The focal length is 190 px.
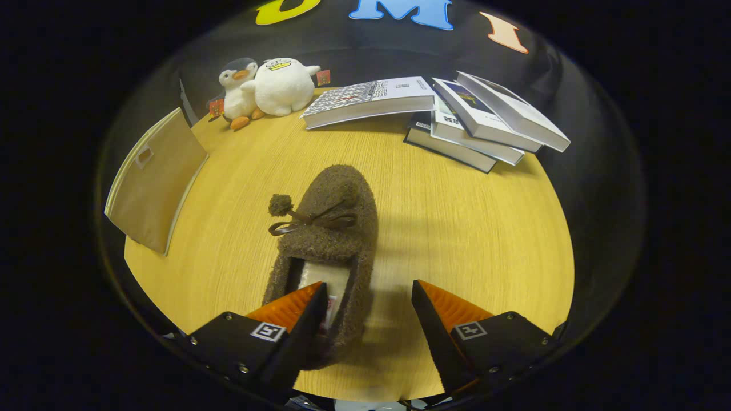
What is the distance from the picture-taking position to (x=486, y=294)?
0.175 metres

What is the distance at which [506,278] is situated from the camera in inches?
7.24

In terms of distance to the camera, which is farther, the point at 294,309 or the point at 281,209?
the point at 281,209

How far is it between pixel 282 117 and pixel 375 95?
9.16 inches

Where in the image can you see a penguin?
(239, 91)

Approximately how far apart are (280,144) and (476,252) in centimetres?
37.9

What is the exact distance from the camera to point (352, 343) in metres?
0.147

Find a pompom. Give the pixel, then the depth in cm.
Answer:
[280, 205], 11.8 cm

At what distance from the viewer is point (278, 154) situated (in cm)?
29.0

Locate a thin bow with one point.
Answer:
(320, 221)

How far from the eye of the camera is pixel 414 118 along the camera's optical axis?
0.941 feet

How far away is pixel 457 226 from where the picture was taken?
0.224 meters

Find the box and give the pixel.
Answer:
(154,182)

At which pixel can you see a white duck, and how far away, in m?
(282,85), 0.280 m

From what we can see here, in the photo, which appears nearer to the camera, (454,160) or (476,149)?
(476,149)

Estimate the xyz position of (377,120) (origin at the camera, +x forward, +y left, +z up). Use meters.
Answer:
(0.331, -0.015, 0.210)

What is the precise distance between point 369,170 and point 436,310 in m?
0.227

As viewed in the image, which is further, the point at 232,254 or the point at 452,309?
the point at 232,254

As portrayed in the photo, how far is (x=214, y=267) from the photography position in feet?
0.594

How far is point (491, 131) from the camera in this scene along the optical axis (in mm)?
203

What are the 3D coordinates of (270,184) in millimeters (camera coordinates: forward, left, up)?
(256, 152, 49)

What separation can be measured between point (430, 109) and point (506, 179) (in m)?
0.193
